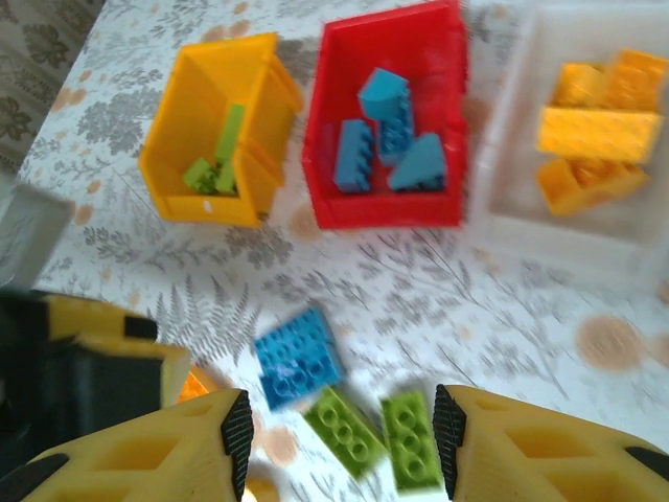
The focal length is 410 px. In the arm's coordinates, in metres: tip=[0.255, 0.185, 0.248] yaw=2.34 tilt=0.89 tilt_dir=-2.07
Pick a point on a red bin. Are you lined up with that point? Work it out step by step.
Red bin: pixel (382, 214)
Where the gripper would land, going straight down: (453, 413)
Gap right in the picture ≈ -0.034 m
Gap up in the picture ≈ 0.148 m
Picture right, in the arm's axes = (cos(yaw), sin(yaw)) = (cos(2.34), sin(2.34)) = (-0.696, 0.718)
Picture up, in the arm's axes = (-sin(yaw), cos(yaw)) = (-0.718, -0.696)
Move = gap right × picture right + gap up × picture up = -0.034 × (-0.696, 0.718) + 0.148 × (-0.718, -0.696) = (-0.083, -0.127) m
Target = tip + move = (0.255, 0.185) + (-0.083, -0.127) = (0.172, 0.058) m
Distance to move = √((-0.083)² + (-0.127)²) = 0.152 m
Lined up (within 0.02 m)? 0.152 ≥ 0.02, so no
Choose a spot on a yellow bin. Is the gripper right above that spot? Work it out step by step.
Yellow bin: pixel (209, 214)
Where the gripper would land, going straight down: (453, 413)
Gap right in the picture ≈ -0.204 m
Gap up in the picture ≈ 0.183 m
Picture right, in the arm's axes = (cos(yaw), sin(yaw)) = (cos(2.34), sin(2.34)) = (-0.696, 0.718)
Picture up, in the arm's axes = (-sin(yaw), cos(yaw)) = (-0.718, -0.696)
Move = gap right × picture right + gap up × picture up = -0.204 × (-0.696, 0.718) + 0.183 × (-0.718, -0.696) = (0.011, -0.274) m
Target = tip + move = (0.255, 0.185) + (0.011, -0.274) = (0.266, -0.089) m
Distance to move = √(0.011² + (-0.274)²) = 0.274 m
Lined up (within 0.02 m)? 0.274 ≥ 0.02, so no
